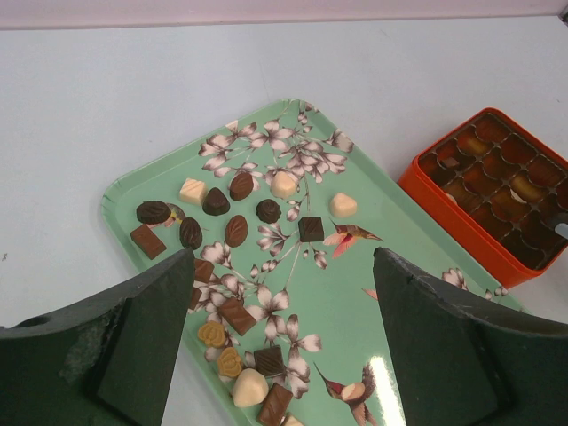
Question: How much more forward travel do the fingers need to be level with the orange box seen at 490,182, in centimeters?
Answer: around 22.3 cm

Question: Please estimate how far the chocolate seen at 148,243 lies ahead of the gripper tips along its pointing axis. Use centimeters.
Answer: around 12.6 cm

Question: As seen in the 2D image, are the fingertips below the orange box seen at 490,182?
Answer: yes

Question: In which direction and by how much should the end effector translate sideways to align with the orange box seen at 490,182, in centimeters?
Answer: 25.7 cm right

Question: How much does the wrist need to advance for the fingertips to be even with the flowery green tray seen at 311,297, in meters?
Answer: around 0.084 m

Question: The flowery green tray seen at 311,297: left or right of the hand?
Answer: right

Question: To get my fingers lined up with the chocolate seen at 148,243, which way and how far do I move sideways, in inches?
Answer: 5.6 in left

